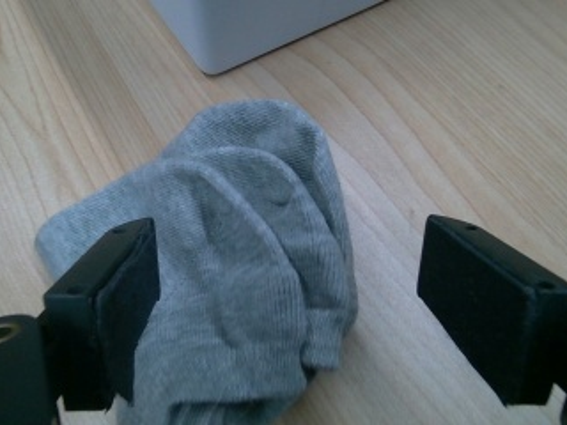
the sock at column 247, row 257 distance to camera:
102 mm
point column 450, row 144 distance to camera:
163 mm
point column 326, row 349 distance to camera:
97 mm
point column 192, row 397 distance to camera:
93 mm
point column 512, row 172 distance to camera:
161 mm
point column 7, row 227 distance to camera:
130 mm
